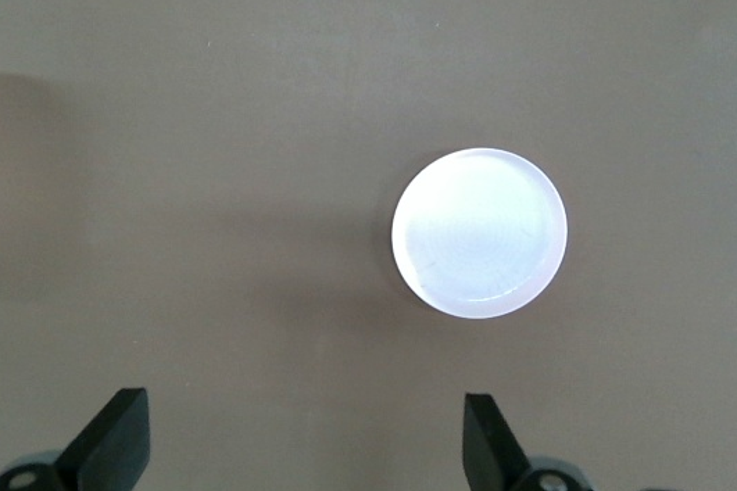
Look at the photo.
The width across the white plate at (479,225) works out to 18.5 cm.
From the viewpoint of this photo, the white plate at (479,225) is 57.8 cm away.
